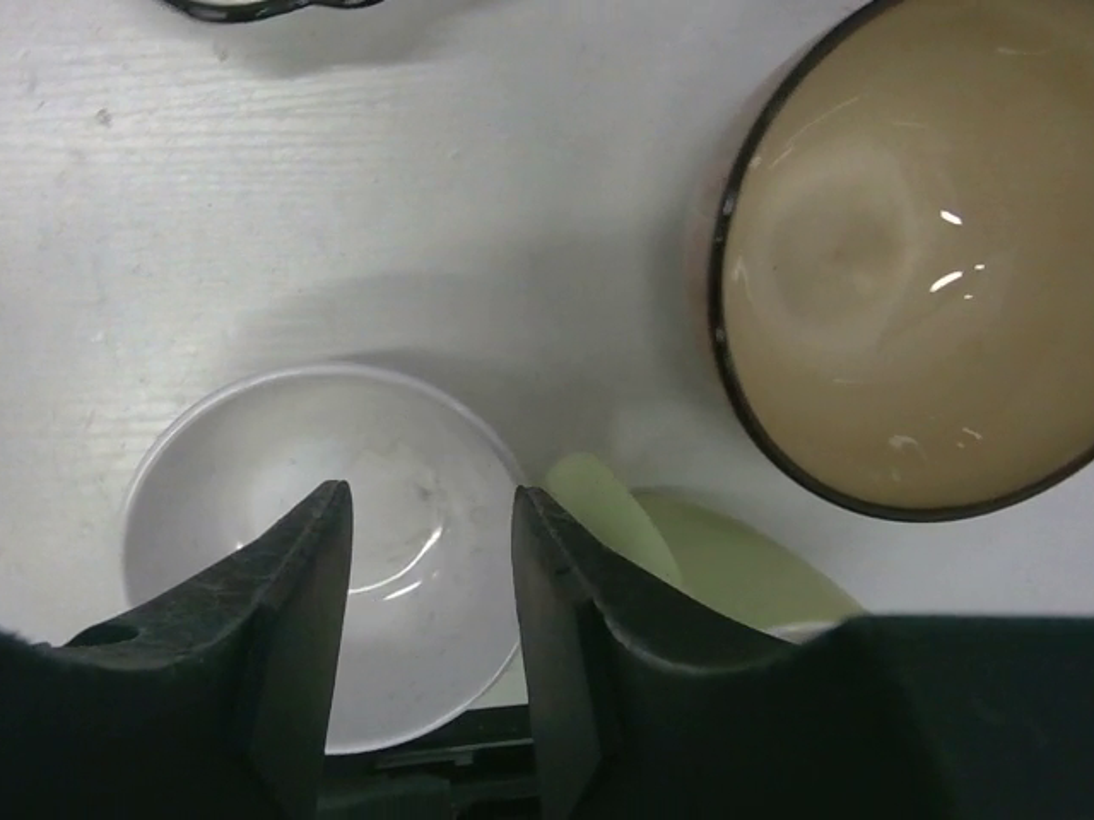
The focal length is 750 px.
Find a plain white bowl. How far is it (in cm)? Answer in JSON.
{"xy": [238, 496], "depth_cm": 23.1}
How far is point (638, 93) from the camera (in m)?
0.217
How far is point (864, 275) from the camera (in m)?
0.227
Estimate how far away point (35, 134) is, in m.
0.207
